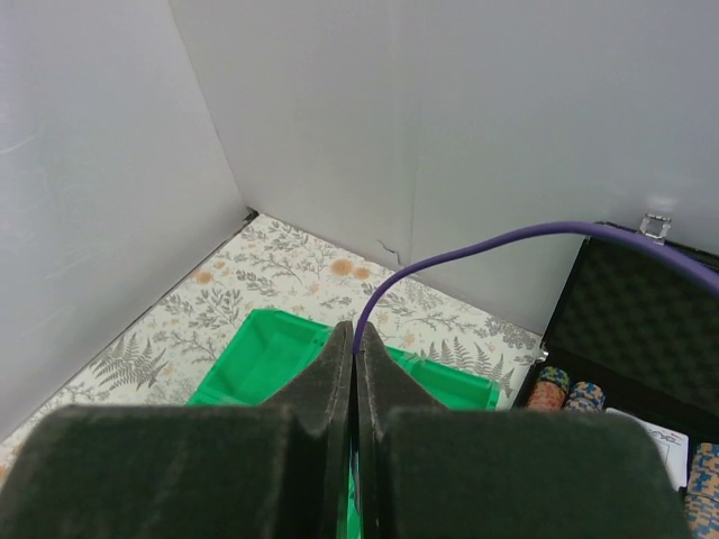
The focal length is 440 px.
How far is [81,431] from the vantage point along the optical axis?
0.108 ft

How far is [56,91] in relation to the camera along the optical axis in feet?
1.891

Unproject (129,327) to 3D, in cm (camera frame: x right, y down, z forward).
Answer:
(-40.7, 9.3, 77.6)

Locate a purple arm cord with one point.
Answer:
[472,253]

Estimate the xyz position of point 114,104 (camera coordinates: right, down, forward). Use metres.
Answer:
(-0.363, -0.250, 0.645)

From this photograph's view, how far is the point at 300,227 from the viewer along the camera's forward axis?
888 millimetres

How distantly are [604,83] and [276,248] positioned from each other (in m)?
0.600

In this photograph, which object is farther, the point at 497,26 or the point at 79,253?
the point at 79,253

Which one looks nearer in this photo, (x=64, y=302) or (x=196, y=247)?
(x=64, y=302)

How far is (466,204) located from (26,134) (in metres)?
0.590

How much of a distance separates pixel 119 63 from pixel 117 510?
0.755 metres

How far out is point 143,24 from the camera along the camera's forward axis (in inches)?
25.05

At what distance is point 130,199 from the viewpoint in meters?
0.725

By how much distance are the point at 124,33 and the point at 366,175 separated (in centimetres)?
39.9

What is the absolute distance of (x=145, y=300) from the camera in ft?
2.727

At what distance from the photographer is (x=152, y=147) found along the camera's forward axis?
72.2 centimetres

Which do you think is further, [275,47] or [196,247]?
[196,247]

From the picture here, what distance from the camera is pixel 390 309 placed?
2.406 feet
